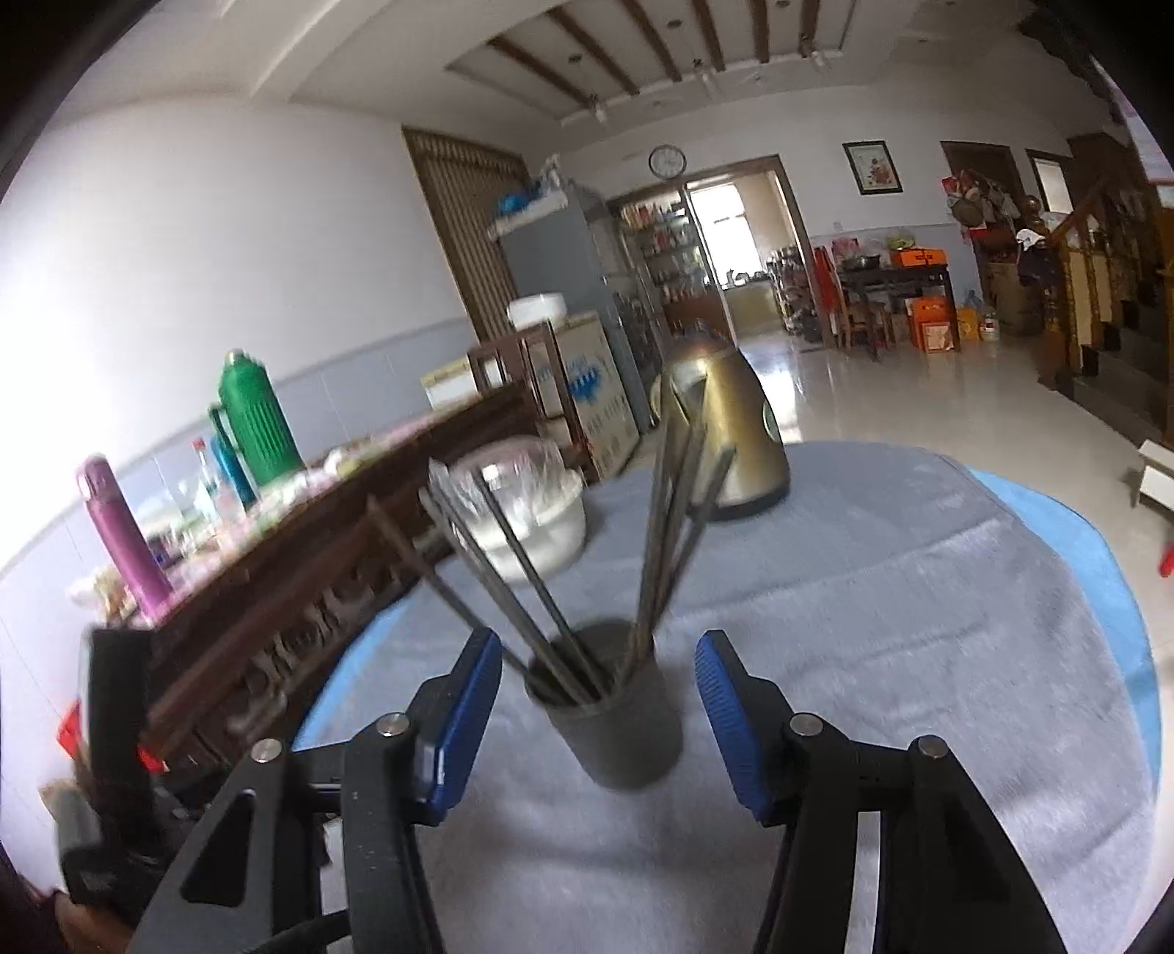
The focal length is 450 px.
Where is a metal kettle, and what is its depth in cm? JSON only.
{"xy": [706, 379], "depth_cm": 47.4}
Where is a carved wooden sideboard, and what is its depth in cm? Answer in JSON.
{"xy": [246, 654], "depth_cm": 41.1}
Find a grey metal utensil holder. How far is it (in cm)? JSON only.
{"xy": [625, 740], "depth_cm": 23.6}
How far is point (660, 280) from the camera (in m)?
4.168
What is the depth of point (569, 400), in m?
1.637
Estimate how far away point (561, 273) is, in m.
2.671
